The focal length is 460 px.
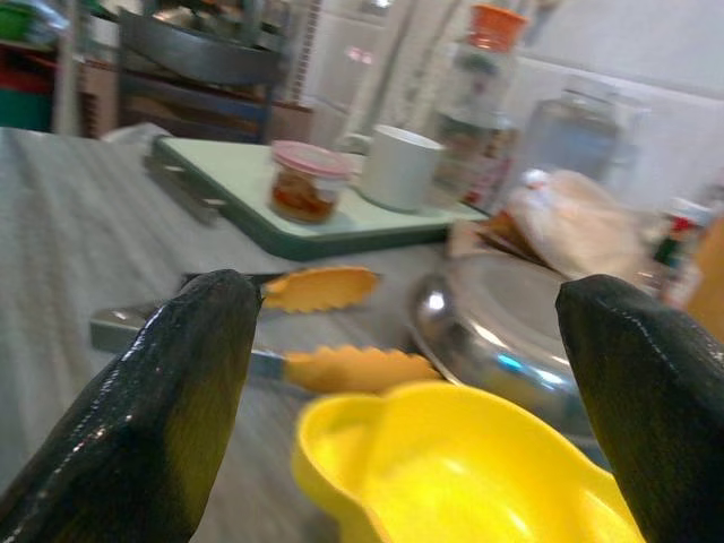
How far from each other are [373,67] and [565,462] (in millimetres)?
960

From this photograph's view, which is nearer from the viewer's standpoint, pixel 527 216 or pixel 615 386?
pixel 615 386

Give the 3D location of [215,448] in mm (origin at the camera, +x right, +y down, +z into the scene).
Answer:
(-25, 31, 78)

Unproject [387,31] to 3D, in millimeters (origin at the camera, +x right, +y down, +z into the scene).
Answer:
(48, -496, 979)

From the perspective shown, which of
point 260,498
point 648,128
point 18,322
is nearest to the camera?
point 260,498

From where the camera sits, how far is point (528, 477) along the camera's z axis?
20.3cm

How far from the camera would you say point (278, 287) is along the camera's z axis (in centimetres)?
31.7

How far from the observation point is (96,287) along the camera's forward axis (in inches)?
11.20

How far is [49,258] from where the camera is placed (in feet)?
0.98

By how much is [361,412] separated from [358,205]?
356 millimetres

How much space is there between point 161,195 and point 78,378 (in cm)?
26.4

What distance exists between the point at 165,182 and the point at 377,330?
286 millimetres

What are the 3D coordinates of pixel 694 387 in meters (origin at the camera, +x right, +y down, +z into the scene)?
(0.044, 0.016, 0.062)

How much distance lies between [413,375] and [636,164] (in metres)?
0.53

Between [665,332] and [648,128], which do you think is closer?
[665,332]

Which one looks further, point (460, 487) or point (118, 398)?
point (460, 487)

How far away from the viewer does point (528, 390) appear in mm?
267

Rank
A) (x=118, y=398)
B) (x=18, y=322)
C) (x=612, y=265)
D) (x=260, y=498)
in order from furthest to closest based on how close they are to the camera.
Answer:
1. (x=612, y=265)
2. (x=18, y=322)
3. (x=260, y=498)
4. (x=118, y=398)

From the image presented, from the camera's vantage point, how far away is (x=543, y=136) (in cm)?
70.2

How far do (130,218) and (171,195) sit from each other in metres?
0.08

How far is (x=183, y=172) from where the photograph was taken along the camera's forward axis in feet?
1.64

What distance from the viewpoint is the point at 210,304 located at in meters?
0.08

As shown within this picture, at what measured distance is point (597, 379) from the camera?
8.4cm
